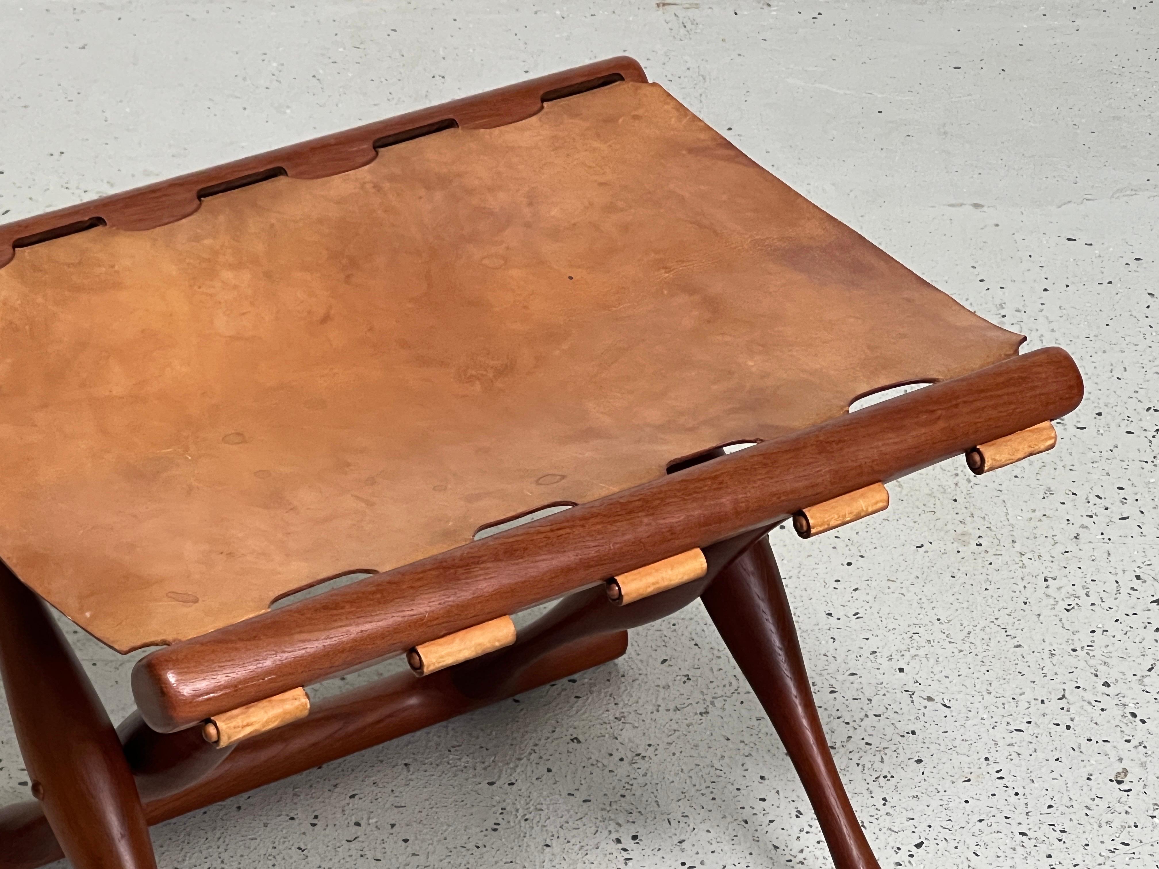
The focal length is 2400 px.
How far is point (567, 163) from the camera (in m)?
1.323
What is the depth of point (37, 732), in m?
1.185
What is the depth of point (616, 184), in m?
1.308
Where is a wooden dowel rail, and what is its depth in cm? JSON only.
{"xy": [598, 542], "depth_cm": 101.3}
